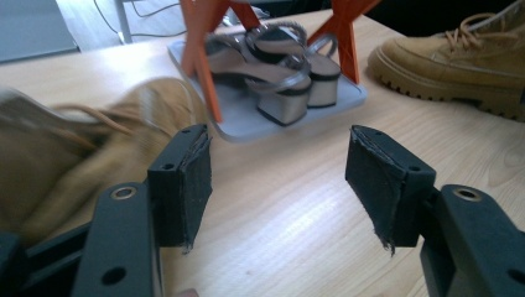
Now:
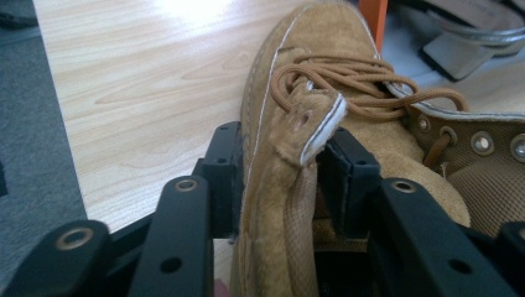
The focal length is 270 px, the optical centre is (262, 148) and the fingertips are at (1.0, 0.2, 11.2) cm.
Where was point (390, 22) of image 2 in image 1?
[239, 94]
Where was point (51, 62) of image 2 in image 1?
out of view
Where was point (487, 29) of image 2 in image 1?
[275, 82]
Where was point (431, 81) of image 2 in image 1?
[267, 128]
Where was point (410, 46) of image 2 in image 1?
[253, 107]
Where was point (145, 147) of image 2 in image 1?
out of view
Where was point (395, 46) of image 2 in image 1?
[242, 108]
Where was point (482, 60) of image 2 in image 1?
[293, 106]
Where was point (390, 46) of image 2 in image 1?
[236, 109]
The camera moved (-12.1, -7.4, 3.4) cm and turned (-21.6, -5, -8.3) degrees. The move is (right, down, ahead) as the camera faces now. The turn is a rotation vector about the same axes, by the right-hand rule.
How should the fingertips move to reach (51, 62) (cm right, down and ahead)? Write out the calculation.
Same point in image 1: out of view, so can't triangulate
Depth by eye ≈ 23.6 cm
Right of the camera ≈ -18.7 cm
Down from the camera ≈ -7.6 cm
Offset = (right, down, depth) − fingertips = (-18.7, -7.6, 23.6) − (1.0, 0.2, 11.2) = (-19.7, -7.8, 12.4) cm
If I closed now, would that point be between the fingertips? no
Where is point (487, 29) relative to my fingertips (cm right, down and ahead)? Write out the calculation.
Same point in image 1: (275, 82)
Lens distortion: small
With the camera's turn undone = (275, 82) rotated by (21.6, 5, 8.3) degrees = (324, -39)
Parallax in x = 324 − 487 = -163 px
Pixels from centre = 324 − 262 = 62 px
Depth = (focal length × move right − pixels from centre × move ahead) ÷ parallax = (270 × (-12.1) − 62 × 3.4) ÷ (-163) = (-3267 − 210.8) ÷ (-163) = -3477.8 ÷ (-163) = 21.3 cm
Right of the camera ≈ 17.9 cm
Down from the camera ≈ -9.5 cm
Offset = (right, down, depth) − fingertips = (17.9, -9.5, 21.3) − (1.0, 0.2, 11.2) = (16.9, -9.7, 10.1) cm
If I closed now, would that point be between the fingertips? no
